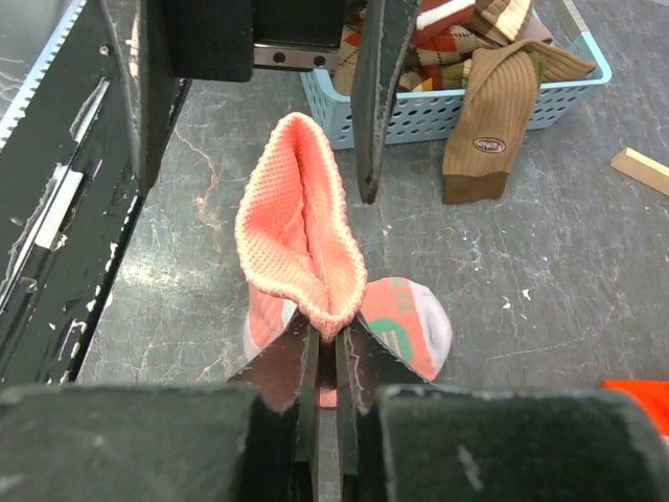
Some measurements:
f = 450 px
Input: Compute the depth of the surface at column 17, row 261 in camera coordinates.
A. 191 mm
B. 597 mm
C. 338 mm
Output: C
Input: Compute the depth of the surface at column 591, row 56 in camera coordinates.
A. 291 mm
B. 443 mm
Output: B
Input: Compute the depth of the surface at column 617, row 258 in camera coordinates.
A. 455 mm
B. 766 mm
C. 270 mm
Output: A
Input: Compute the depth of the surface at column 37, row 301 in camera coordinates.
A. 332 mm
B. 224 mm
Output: A
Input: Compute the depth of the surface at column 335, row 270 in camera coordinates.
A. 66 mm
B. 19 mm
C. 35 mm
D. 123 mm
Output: D
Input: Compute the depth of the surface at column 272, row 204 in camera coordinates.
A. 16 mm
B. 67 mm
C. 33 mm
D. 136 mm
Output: D
